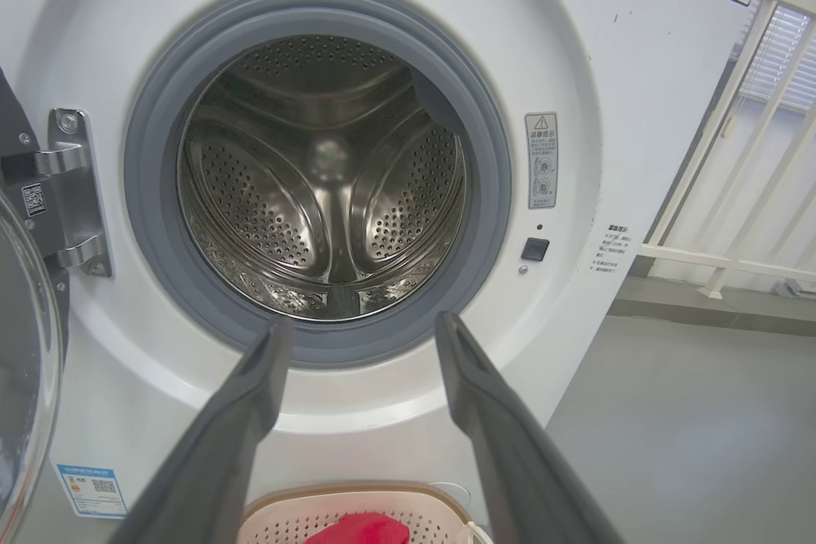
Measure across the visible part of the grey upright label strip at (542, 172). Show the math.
True span ≈ 8.3 cm
Edges: (540, 113), (544, 209)
Apparent span = √((544 - 540)² + (209 - 113)²) = 96 px
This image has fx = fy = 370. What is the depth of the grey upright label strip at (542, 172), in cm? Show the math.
Distance from the camera = focal length × true span / apparent span = 370 × 8.3 / 96 = 32.0 cm
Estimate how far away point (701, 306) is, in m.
1.427
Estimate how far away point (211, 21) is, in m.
0.255
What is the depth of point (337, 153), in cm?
65.4
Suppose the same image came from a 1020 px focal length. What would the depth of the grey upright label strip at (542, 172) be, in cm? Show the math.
Distance from the camera = focal length × true span / apparent span = 1020 × 8.3 / 96 = 88.2 cm
